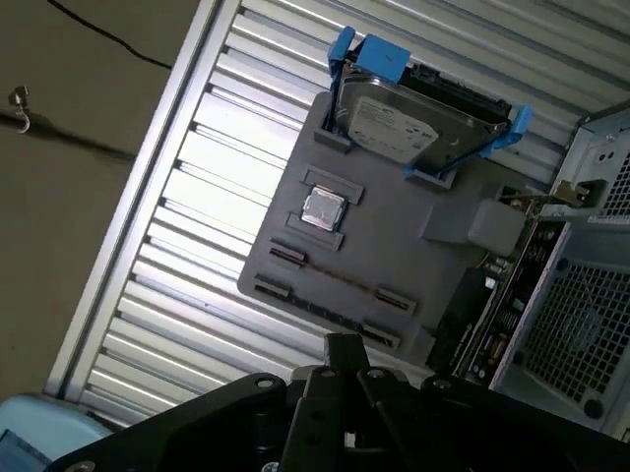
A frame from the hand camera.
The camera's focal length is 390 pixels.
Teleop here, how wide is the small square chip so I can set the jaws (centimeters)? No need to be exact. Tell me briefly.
About 3 cm.
